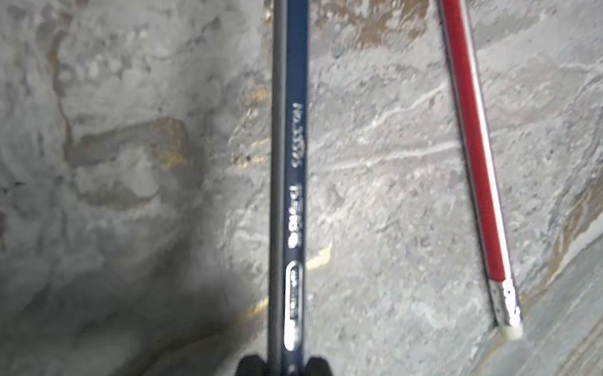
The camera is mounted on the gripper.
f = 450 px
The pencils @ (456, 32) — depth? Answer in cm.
12
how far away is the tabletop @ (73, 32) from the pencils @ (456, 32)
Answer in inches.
4
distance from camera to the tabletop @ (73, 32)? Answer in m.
0.09
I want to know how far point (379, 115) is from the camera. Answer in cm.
12
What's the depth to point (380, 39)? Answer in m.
0.12
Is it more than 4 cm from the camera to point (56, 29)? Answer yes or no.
yes
